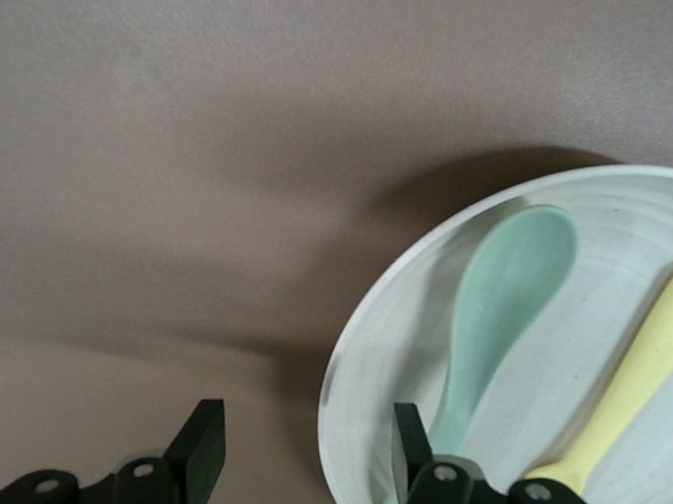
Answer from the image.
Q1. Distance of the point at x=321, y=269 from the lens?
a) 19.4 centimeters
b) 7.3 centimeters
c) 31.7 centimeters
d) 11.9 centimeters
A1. a

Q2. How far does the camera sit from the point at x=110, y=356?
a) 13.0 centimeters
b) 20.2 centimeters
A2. b

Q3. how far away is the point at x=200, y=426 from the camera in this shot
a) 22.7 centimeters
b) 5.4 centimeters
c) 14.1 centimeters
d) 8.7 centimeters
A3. c

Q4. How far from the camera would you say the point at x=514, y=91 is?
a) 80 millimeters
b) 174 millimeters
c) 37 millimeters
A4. b

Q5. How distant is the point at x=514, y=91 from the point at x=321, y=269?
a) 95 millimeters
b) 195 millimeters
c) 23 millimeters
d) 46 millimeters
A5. a

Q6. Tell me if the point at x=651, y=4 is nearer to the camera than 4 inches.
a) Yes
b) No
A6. b

